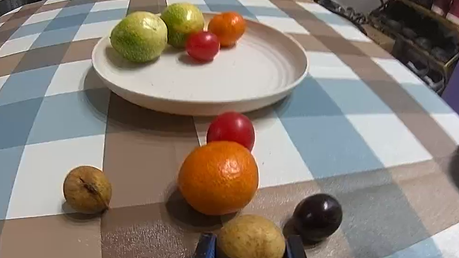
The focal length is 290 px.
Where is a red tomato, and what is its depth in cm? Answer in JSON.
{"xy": [230, 126], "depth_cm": 18.6}
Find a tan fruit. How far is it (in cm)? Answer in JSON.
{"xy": [86, 188], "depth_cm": 14.5}
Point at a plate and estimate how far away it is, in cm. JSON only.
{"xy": [251, 75], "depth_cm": 29.4}
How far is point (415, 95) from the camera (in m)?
0.355
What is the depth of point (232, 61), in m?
0.309
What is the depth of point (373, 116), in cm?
28.9
